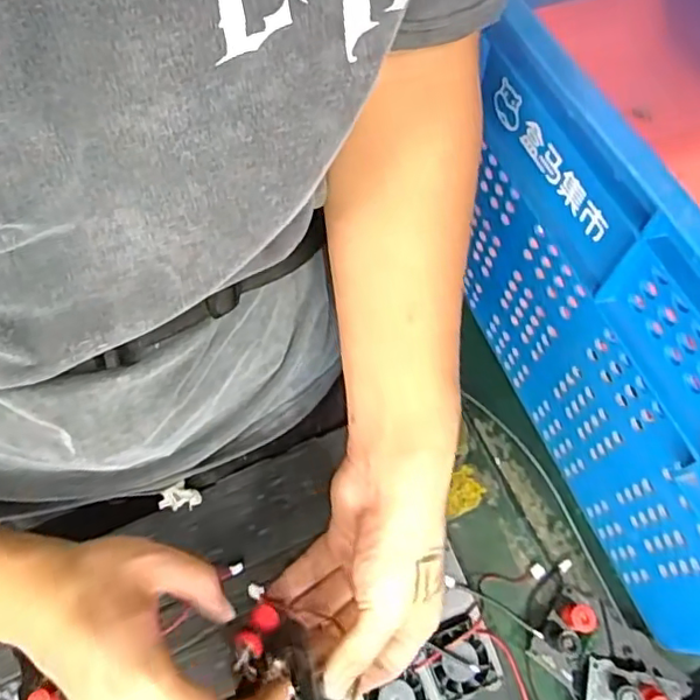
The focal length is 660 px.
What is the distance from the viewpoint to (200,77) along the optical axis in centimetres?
20.8

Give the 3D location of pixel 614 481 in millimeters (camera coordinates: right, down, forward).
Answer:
(166, 79, 457)

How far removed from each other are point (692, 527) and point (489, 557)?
16.9 cm

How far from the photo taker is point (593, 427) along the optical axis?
0.453 m

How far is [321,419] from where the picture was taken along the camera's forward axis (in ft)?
1.822

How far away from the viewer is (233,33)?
201mm

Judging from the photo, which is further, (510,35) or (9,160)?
(510,35)

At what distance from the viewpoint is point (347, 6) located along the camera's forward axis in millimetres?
212

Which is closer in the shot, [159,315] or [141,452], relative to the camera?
[159,315]

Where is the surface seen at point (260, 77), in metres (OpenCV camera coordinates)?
(-0.033, -0.100, 0.226)

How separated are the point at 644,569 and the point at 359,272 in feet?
0.915

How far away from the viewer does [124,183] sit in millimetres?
246

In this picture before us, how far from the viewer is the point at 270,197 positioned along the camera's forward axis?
26.7cm

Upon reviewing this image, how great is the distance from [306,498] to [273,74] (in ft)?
1.227

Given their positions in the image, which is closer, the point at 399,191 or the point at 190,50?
the point at 190,50

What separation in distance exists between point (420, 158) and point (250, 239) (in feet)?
0.382

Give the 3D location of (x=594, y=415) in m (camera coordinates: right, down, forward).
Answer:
(0.152, 0.038, 0.444)

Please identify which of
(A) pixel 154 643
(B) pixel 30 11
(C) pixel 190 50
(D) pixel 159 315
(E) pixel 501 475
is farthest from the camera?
(E) pixel 501 475

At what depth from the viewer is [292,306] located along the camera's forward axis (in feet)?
1.296

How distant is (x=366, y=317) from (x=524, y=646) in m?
0.280

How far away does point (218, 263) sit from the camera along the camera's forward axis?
280 mm

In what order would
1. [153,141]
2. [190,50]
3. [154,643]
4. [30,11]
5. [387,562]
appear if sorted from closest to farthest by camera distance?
[30,11]
[190,50]
[153,141]
[154,643]
[387,562]

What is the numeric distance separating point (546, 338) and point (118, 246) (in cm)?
30.2
